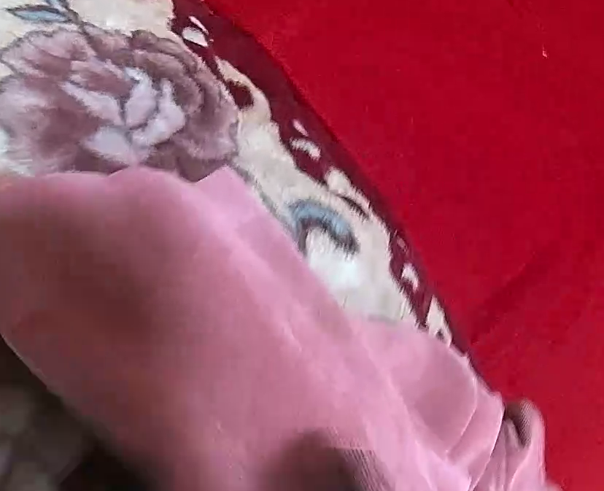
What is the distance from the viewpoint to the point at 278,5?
0.34m

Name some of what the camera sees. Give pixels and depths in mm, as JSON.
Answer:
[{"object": "jacket", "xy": [217, 354], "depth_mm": 113}]

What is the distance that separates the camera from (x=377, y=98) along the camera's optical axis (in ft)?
1.18

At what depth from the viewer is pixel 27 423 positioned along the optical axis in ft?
0.33

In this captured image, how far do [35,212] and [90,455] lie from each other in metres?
0.07

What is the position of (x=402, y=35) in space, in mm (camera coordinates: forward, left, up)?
(354, -90, 186)

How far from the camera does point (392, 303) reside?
10.31 inches

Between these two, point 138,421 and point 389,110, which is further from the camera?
point 389,110

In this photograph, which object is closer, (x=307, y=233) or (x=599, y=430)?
(x=307, y=233)

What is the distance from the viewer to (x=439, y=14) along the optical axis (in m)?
0.35

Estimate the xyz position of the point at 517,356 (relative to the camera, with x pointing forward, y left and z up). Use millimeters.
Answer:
(404, -220, -99)

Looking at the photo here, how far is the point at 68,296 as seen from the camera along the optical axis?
10.4cm

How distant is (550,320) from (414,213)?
18.6 cm

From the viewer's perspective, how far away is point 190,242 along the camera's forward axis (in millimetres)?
124

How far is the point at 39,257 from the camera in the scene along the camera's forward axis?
4.12 inches

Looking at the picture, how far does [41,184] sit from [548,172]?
0.42 metres

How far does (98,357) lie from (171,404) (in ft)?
0.07

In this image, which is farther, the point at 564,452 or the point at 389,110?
the point at 564,452
